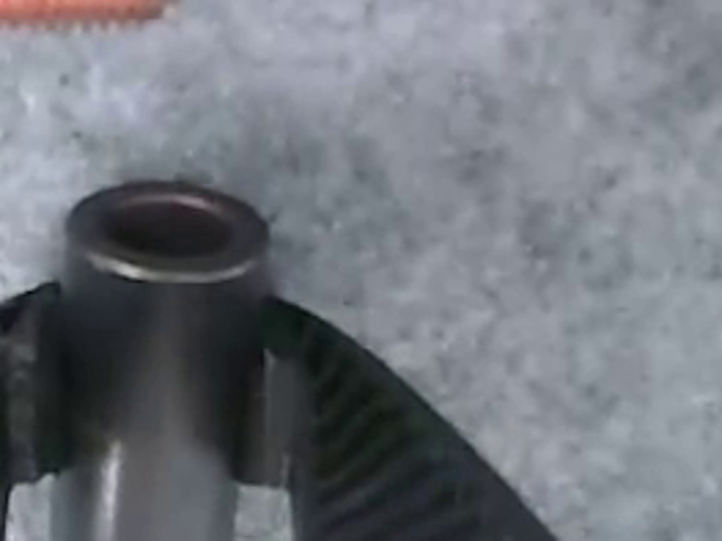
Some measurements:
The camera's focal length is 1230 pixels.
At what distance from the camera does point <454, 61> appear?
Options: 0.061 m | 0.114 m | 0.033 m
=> 0.114 m
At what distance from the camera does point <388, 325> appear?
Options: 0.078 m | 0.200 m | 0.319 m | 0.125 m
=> 0.125 m
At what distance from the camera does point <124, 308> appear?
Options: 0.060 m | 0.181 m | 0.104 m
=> 0.104 m
